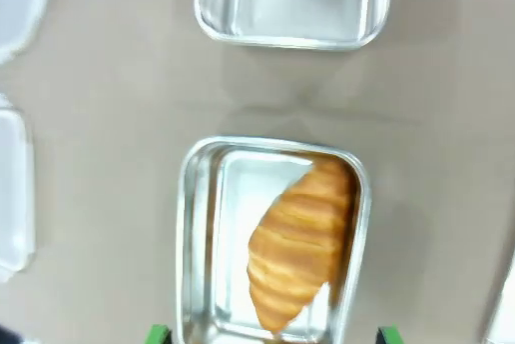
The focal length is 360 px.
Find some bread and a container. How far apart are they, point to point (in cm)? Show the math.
Bread: pixel (296, 242), depth ≈ 25.1 cm
Container: pixel (292, 9), depth ≈ 24.5 cm
Offset across the image ≈ 17.6 cm
Depth offset = 25.1 - 24.5 = 0.6 cm
Total distance = √(offset across the image² + depth offset²) = √(17.6² + 0.6²) = 17.6 cm
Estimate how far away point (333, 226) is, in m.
0.252
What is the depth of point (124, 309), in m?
0.349
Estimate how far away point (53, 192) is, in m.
0.325
